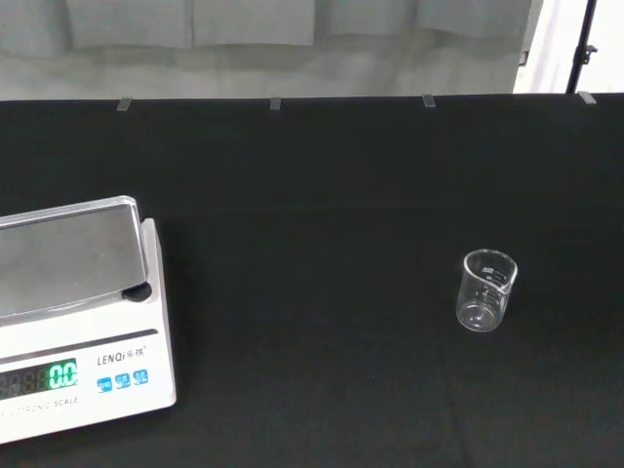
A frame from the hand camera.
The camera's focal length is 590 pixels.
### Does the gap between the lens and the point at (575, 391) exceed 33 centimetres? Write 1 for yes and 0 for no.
1

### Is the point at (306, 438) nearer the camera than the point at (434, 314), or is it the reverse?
The point at (306, 438).

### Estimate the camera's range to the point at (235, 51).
~108.6 centimetres.

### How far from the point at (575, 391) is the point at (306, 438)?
~26.8 centimetres.

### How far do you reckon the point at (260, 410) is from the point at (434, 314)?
~22.2 centimetres.

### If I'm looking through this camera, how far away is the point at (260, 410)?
~57.3 centimetres.

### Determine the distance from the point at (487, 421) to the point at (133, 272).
~37.0 centimetres.

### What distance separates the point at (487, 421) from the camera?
~56.4 centimetres.

